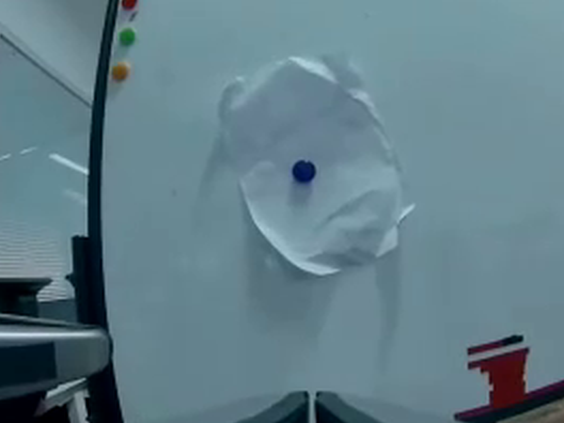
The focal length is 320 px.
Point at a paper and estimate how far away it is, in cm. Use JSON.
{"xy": [302, 110], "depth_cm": 41.7}
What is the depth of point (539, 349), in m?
0.409
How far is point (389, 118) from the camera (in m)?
0.431
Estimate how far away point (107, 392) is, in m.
0.369
